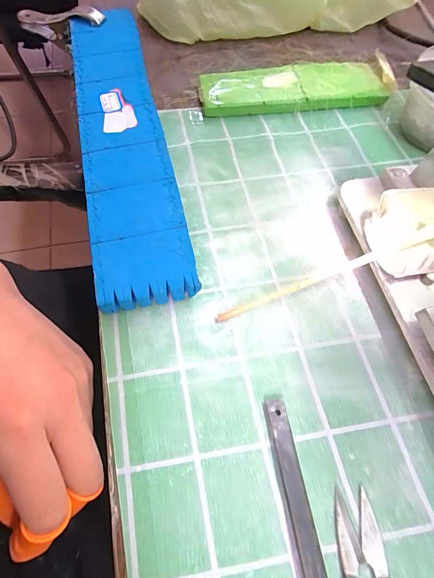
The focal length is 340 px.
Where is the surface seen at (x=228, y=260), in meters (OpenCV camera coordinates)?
(0.007, -0.023, 0.250)

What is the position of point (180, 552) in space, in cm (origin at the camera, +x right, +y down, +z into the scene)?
(-2.0, 12.7, 18.8)

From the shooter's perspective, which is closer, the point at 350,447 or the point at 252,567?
the point at 252,567

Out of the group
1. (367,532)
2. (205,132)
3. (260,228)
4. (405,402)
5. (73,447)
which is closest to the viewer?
(73,447)

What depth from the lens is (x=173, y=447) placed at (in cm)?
20.3

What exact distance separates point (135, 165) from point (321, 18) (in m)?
0.29

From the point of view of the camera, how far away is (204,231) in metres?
0.25

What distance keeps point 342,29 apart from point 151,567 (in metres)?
0.50

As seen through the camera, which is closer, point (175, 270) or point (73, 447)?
point (73, 447)

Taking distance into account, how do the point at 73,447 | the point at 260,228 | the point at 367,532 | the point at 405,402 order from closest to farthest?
the point at 73,447
the point at 367,532
the point at 405,402
the point at 260,228

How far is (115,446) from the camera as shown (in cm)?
19.9

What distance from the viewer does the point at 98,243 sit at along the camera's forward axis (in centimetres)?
21.6

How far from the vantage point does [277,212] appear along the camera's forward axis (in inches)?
10.63

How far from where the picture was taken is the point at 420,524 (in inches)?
8.18

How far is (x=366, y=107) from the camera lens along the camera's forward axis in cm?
32.5

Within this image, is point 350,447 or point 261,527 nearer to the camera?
point 261,527

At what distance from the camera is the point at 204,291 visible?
23.9cm

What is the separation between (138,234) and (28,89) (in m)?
1.43

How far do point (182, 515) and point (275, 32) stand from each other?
43.4 cm

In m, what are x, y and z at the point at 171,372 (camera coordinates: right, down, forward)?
(-0.030, 0.049, 0.217)

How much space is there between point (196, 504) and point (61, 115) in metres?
1.39

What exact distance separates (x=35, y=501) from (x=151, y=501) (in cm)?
5.8

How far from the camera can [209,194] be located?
269 millimetres
